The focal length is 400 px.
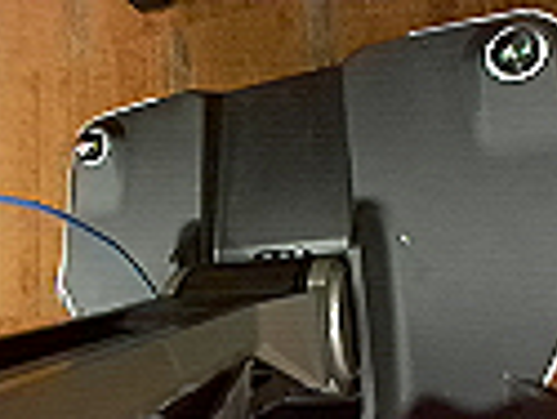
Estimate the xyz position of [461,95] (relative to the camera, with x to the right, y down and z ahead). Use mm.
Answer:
(182, -114, 386)

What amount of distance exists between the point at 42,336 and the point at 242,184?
0.336 metres

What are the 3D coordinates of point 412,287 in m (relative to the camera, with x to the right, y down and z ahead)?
(0.126, 0.073, 0.369)

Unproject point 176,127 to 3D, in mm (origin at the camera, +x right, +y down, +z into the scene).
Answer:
(-133, -108, 543)

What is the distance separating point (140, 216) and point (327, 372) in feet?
1.091

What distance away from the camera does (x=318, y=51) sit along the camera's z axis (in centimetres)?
75.1

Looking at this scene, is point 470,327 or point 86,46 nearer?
point 470,327

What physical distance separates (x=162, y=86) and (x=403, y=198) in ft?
2.205

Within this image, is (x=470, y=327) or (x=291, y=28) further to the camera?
(x=291, y=28)

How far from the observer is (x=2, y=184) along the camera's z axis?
1069 millimetres

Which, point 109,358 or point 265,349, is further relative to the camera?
point 265,349

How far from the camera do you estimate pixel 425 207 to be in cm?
38.1

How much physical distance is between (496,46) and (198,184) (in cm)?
36.6

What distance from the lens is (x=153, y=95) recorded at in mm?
900

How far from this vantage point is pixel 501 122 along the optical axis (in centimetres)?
36.9

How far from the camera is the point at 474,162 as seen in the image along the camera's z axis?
373mm

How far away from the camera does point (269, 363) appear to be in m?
0.265

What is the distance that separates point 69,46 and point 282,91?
74.5 centimetres

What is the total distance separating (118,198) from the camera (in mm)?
564

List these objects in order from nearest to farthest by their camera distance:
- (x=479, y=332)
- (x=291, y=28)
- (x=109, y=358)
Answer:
(x=109, y=358), (x=479, y=332), (x=291, y=28)

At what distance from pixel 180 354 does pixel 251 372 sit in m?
0.079

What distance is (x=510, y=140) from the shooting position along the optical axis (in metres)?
0.364

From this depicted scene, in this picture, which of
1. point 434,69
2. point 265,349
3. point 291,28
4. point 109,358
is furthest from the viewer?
point 291,28
